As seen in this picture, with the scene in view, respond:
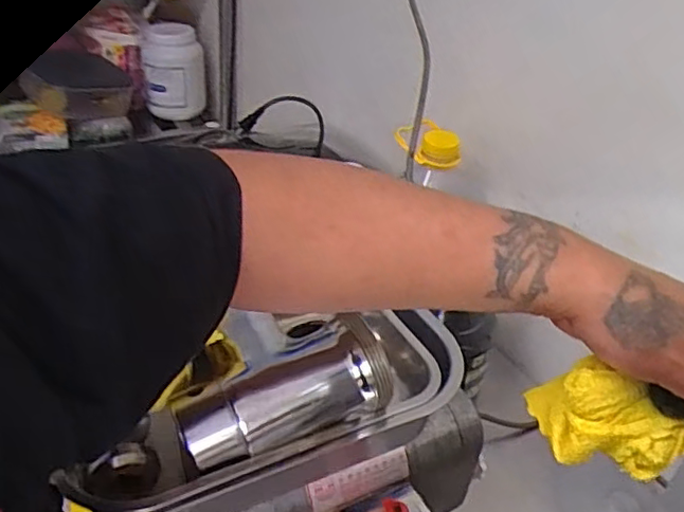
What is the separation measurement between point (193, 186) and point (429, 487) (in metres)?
0.442

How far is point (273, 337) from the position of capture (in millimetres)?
510

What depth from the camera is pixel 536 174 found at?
1.041 meters

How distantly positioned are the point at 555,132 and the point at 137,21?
1.120 meters

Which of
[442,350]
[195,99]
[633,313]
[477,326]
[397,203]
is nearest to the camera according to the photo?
[633,313]

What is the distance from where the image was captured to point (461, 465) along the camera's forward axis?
67.5 cm

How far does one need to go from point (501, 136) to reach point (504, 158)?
0.120 feet

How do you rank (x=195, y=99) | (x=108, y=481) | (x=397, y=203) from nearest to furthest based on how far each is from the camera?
(x=397, y=203)
(x=108, y=481)
(x=195, y=99)

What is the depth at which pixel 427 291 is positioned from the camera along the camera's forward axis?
1.270ft

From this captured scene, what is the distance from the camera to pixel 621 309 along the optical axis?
34.9 cm

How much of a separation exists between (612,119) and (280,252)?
72.6cm

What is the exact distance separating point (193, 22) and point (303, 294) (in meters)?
1.530

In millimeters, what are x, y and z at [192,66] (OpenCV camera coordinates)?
(-363, -460, 1573)

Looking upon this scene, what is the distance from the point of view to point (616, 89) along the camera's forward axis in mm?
894

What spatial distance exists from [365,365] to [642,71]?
612mm

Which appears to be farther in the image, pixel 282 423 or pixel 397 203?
pixel 282 423

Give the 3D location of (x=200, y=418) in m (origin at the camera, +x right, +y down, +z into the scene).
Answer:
(-0.101, 0.117, 0.466)

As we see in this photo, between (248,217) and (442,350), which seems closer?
(248,217)

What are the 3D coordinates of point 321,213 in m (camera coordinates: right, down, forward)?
(-0.012, -0.025, 0.373)

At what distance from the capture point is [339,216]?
37.5 centimetres

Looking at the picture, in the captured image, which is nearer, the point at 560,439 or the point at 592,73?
the point at 560,439

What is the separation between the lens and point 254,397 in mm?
472

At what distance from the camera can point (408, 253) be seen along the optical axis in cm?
37.6
